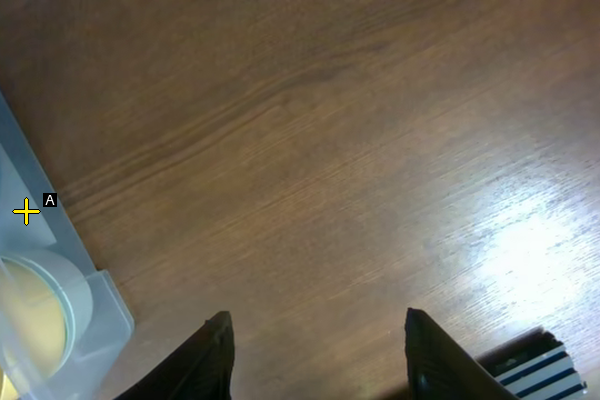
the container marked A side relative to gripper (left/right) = left
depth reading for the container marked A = 329 mm
